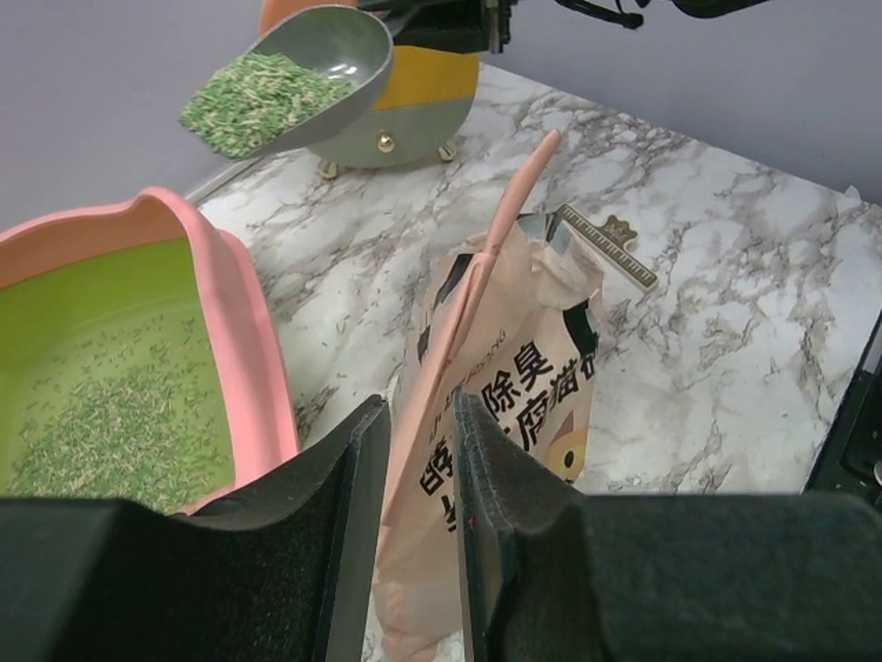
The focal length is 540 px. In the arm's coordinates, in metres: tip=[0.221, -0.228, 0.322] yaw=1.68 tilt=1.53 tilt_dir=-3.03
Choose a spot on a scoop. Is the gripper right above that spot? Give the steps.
Scoop: at (335, 40)
Spot straight below the gripper: (444, 550)
Gap right in the image ~ -0.064 m
Gap up in the image ~ 0.295 m
Image right, in the arm's axes = (cos(yaw), sin(yaw)) = (cos(1.68), sin(1.68)) = (-0.109, 0.994)
Image up, in the arm's axes = (-sin(yaw), cos(yaw)) = (-0.994, -0.109)
Move = gap right * image right + gap up * image up = -0.064 * (-0.109, 0.994) + 0.295 * (-0.994, -0.109) = (-0.286, -0.096) m
Target = tip + move = (0.221, -0.228) + (-0.286, -0.096) = (-0.065, -0.324) m
Distance to move = sqrt((-0.286)**2 + (-0.096)**2) = 0.302 m
Lined up (within 0.02 m)? 0.302 >= 0.02, so no
